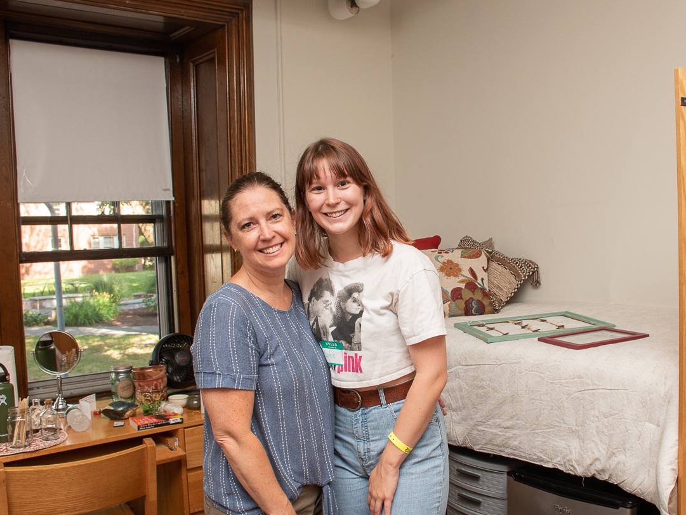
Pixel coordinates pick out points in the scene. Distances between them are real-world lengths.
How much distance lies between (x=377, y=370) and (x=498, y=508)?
1.13 metres

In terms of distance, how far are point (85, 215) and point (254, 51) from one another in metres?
1.14

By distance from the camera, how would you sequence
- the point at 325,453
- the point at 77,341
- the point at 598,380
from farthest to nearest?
the point at 77,341
the point at 598,380
the point at 325,453

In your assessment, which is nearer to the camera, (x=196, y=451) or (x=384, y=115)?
(x=196, y=451)

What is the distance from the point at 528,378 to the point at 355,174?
41.2 inches

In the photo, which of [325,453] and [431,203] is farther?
[431,203]

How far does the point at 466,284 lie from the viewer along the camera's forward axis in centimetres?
294

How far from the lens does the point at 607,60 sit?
2.81m

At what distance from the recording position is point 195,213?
3506 mm

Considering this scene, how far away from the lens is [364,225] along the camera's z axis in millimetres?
1556

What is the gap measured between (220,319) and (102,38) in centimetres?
240

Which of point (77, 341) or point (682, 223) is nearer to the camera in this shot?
point (682, 223)

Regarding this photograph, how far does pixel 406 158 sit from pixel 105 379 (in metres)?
1.99

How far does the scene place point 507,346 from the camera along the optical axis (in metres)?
2.29

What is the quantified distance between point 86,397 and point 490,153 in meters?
2.14

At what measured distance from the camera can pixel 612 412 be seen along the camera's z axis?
1.94 meters

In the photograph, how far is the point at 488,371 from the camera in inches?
91.1

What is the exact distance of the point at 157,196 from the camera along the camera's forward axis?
3.44m

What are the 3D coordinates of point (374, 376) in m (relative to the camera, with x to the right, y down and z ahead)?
(0.07, 0.27, 1.52)

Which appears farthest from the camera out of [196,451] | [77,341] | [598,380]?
[77,341]

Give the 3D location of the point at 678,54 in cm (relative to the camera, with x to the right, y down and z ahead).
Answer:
(131, -79, 256)

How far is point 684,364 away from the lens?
1724mm

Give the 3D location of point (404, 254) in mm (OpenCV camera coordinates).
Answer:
(142, -7, 1543)
